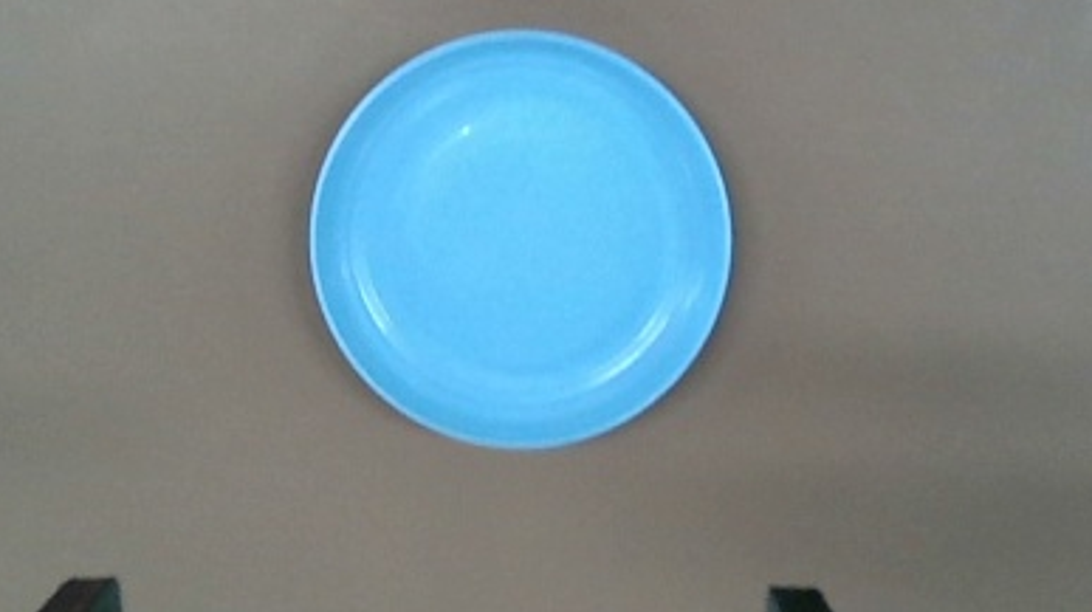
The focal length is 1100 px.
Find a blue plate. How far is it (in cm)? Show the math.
Location: (523, 224)
Edge pixels: (311, 239), (729, 239)
Apparent size = 729 - 311 = 418 px
Actual size ≈ 19.9 cm
Depth = focal length × actual size / apparent size = 1100 × 19.9 / 418 = 52.4 cm
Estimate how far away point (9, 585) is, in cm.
56.4
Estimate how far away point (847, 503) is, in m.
0.55
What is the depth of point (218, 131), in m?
0.54
